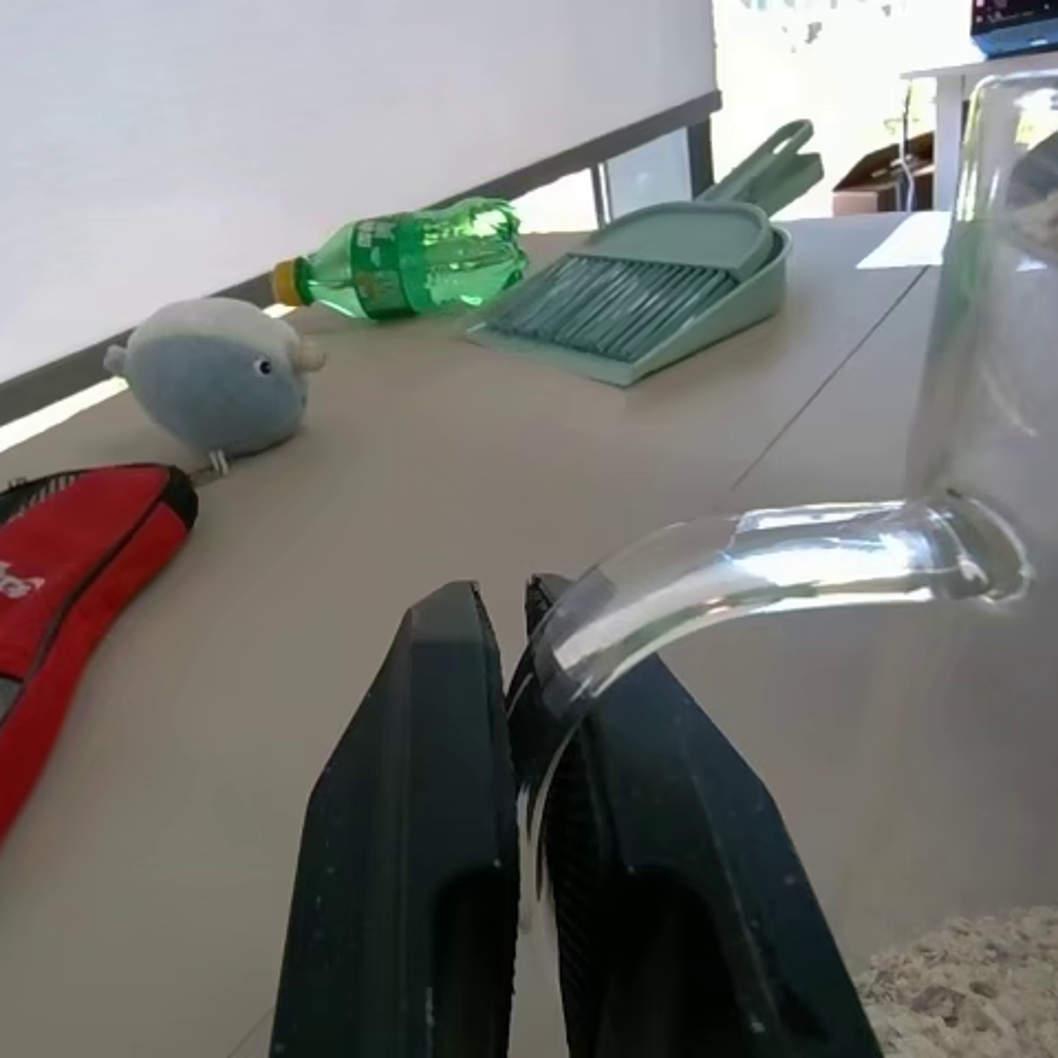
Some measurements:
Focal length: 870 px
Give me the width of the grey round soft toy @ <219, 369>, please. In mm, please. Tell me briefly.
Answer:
About 80 mm, judging by the image.
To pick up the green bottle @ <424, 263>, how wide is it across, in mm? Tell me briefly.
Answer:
Somewhere near 62 mm.
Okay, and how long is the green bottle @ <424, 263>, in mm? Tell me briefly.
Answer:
About 165 mm.
